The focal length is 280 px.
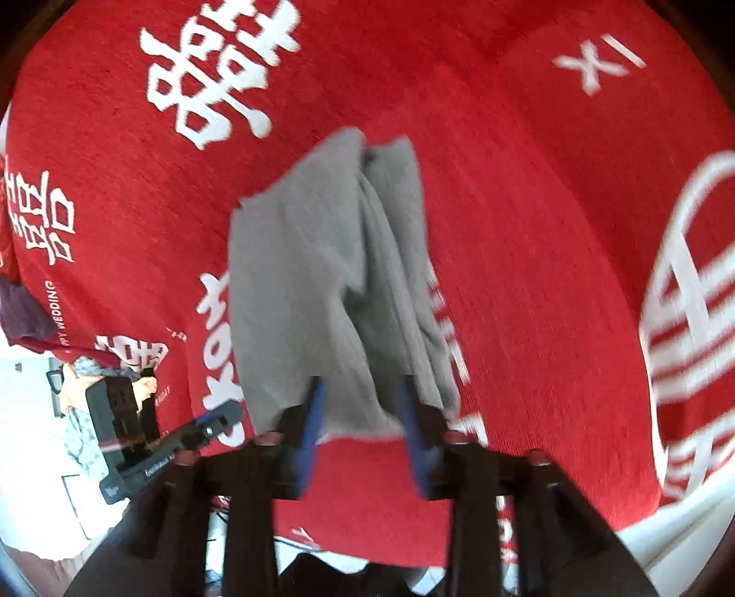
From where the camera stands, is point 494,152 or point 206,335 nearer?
point 494,152

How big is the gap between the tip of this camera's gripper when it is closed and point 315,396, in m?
0.028

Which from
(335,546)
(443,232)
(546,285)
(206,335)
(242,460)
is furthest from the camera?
(206,335)

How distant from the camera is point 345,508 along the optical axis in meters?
0.236

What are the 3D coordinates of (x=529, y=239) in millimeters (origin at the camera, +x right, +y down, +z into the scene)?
(115, -50, 163)

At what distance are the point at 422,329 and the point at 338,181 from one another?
127 millimetres

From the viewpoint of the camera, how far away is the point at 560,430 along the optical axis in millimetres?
136

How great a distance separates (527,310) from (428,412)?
0.111 m

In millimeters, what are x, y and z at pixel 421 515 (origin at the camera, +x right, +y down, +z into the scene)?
(51, 169, 186)

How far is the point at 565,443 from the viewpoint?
0.433 feet

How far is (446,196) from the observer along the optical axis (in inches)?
7.79

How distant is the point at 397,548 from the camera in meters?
0.203

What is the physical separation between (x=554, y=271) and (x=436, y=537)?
230mm

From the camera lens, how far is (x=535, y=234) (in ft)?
0.530

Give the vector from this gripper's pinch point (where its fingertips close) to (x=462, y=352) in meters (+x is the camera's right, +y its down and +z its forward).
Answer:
(0.066, -0.010, 0.046)

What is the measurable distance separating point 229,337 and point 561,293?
415 millimetres

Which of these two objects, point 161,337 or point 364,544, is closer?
point 364,544

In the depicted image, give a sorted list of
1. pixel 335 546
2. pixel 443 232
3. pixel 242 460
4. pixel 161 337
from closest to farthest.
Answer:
1. pixel 242 460
2. pixel 443 232
3. pixel 335 546
4. pixel 161 337

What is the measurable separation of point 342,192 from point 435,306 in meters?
0.107

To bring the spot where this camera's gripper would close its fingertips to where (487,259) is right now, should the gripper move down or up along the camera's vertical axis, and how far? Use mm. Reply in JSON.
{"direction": "up", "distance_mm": 73}

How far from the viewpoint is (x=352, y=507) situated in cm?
23.0

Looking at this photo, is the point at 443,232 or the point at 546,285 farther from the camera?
the point at 443,232

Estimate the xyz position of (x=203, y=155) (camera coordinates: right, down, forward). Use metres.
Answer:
(-0.180, -0.181, 0.250)

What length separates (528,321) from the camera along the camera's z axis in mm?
157

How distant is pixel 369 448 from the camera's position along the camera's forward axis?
0.219 metres

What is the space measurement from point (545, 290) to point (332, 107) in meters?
0.270

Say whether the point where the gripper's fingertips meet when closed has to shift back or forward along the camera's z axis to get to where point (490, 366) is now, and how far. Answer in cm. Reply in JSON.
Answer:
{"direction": "forward", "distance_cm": 3.6}
